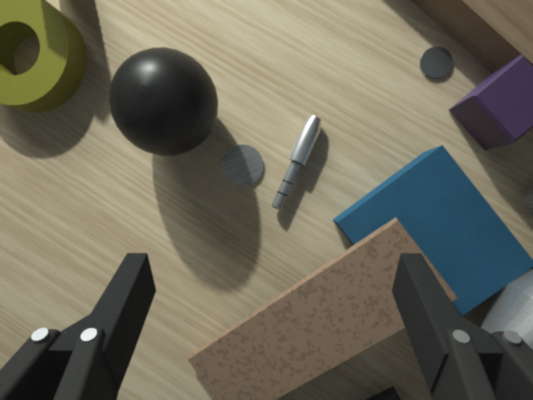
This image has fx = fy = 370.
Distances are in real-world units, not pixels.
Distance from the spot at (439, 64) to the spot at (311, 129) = 0.084 metres
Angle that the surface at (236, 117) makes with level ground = 0 deg
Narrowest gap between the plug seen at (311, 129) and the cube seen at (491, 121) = 0.073 metres
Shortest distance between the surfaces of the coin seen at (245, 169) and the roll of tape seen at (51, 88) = 0.104 metres
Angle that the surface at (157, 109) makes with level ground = 23 deg
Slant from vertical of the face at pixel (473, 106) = 0 deg
